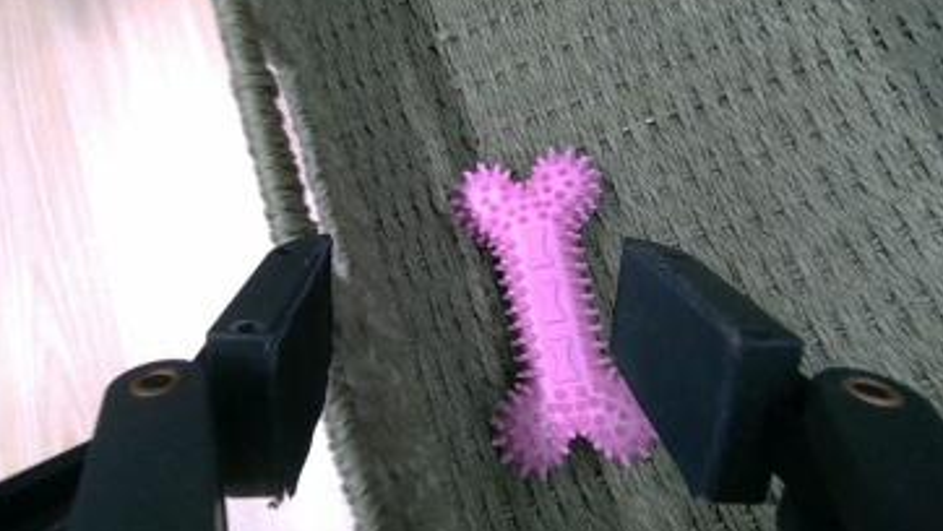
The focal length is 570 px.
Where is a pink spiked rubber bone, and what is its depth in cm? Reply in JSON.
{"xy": [571, 399], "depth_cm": 19.7}
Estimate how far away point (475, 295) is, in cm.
23.7
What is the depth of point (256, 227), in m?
0.27
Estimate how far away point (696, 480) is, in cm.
7.7
